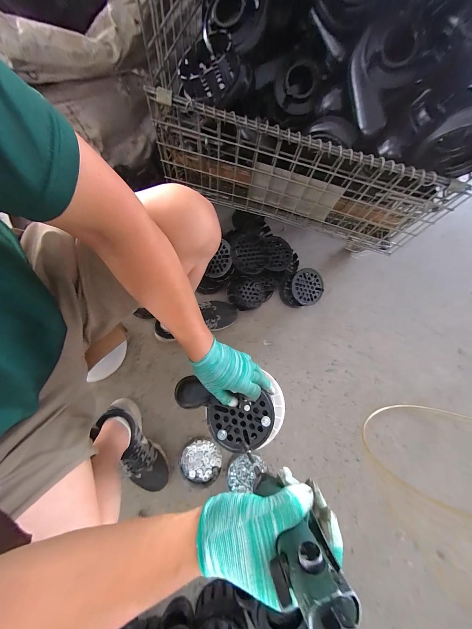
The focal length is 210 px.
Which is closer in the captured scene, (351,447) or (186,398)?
(186,398)

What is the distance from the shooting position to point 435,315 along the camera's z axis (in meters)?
0.82

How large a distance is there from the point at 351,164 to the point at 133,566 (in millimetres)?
752

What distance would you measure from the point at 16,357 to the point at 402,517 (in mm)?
1105

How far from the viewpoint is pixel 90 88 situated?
1.898 ft

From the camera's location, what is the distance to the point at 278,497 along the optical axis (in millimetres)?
207

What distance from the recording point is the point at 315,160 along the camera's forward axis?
0.49m

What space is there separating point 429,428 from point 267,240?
87.3 centimetres

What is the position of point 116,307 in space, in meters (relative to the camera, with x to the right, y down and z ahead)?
(-0.223, -0.013, 0.389)

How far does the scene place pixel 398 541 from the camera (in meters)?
0.66

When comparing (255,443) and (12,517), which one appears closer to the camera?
(12,517)

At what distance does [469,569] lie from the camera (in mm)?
661

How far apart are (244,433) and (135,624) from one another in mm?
658

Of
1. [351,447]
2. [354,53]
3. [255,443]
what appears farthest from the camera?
[351,447]

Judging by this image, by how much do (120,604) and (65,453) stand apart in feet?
0.76

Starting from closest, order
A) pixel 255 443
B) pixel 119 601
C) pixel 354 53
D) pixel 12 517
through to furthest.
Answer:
1. pixel 119 601
2. pixel 12 517
3. pixel 255 443
4. pixel 354 53

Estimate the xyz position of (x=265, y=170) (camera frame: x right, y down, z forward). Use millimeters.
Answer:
(78, -377, 546)

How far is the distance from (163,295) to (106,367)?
21.57 inches

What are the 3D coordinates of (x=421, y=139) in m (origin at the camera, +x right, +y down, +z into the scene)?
(0.387, -0.365, 0.434)

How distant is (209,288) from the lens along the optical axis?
762 millimetres

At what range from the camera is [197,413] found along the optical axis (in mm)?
704

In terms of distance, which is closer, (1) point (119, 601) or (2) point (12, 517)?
(1) point (119, 601)

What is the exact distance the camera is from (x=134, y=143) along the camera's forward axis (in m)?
0.69
